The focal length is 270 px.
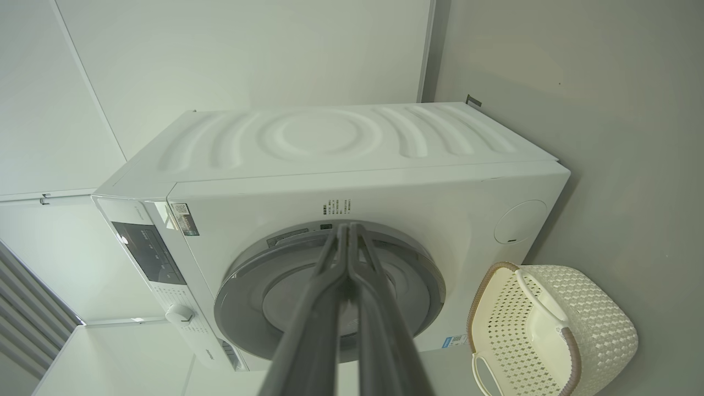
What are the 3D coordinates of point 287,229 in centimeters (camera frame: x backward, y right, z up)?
(-46.9, -10.8, -5.6)

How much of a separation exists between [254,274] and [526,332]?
0.626 meters

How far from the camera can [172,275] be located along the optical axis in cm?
48.9

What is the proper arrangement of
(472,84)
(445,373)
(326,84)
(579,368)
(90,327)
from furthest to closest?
(90,327), (445,373), (326,84), (472,84), (579,368)

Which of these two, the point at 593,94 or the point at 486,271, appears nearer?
the point at 593,94

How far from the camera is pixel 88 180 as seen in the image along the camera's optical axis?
1.004m

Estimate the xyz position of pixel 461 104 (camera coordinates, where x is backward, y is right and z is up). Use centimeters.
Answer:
(-82.2, 33.5, 28.0)

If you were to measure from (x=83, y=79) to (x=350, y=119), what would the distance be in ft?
2.941

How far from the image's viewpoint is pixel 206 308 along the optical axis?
0.552 m

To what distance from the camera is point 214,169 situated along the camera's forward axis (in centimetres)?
45.7

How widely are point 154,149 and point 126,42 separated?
0.578 m

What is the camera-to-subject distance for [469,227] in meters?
0.519

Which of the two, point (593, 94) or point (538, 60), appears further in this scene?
point (538, 60)

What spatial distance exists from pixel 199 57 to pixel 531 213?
102.3 centimetres

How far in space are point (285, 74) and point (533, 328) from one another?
1.016 meters

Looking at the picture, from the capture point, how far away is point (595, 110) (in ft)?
1.493

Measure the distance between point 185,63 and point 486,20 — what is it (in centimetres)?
92.4

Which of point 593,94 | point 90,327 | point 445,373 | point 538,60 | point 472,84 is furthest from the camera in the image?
point 90,327

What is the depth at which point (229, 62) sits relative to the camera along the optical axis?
88.5 cm

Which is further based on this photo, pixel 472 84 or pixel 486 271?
pixel 472 84

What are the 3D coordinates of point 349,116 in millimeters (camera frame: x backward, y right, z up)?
(-683, -3, 201)

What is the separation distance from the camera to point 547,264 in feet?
1.724

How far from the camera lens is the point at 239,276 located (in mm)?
454
